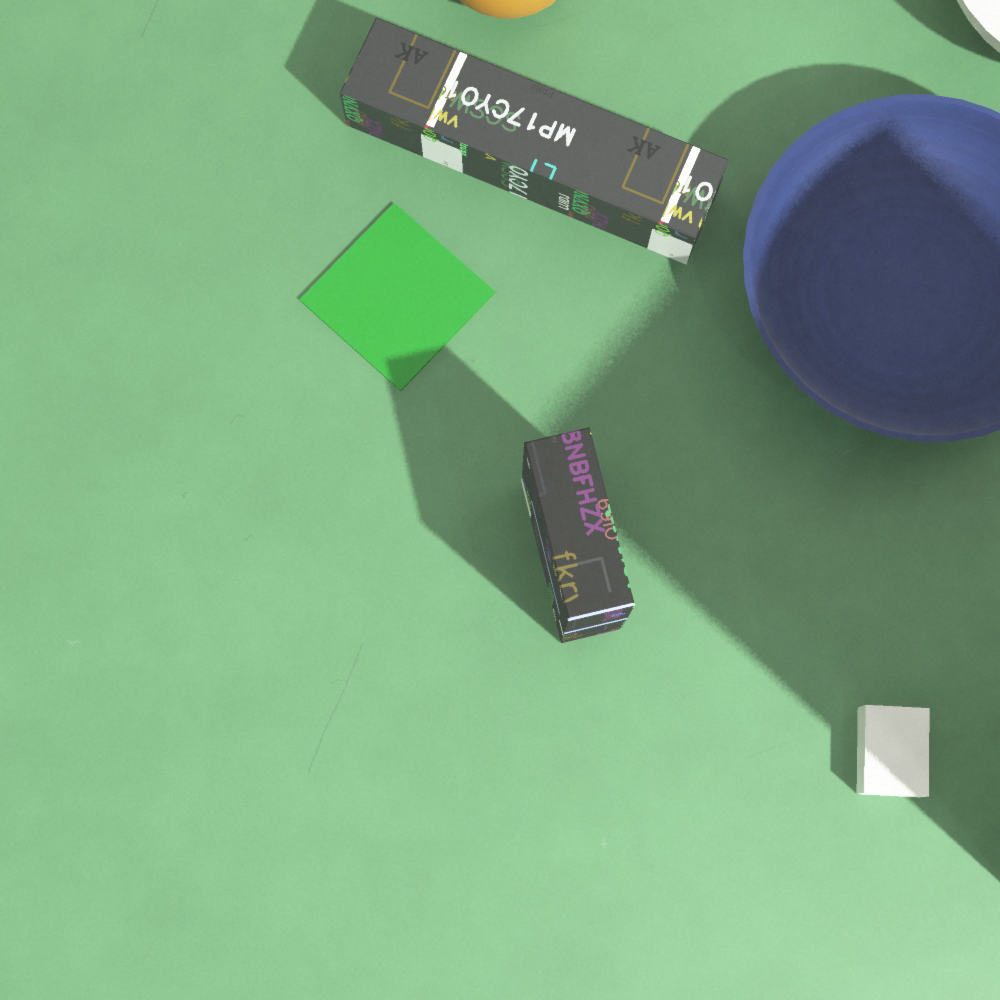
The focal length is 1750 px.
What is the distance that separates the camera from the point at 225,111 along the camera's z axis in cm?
85.5

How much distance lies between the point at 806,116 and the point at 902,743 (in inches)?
12.07

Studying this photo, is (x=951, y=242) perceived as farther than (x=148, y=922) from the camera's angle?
Yes

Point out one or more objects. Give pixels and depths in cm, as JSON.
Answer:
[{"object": "bowl", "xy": [886, 266], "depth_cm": 83.6}]

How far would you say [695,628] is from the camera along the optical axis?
0.807 meters

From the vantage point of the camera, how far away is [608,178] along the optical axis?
2.649 feet

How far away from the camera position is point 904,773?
0.777 m

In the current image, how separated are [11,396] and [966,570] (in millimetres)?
455

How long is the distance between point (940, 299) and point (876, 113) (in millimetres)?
93

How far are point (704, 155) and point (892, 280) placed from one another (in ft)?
0.362

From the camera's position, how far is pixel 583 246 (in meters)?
0.842

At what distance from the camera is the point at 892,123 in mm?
820

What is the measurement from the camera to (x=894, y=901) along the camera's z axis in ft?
2.570

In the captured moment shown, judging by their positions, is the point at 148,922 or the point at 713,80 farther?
the point at 713,80

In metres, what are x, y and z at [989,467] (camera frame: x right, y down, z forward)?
(0.230, -0.015, 0.821)

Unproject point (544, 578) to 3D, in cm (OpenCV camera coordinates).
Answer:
(2.1, 3.6, 81.1)

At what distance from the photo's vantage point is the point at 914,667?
31.63 inches
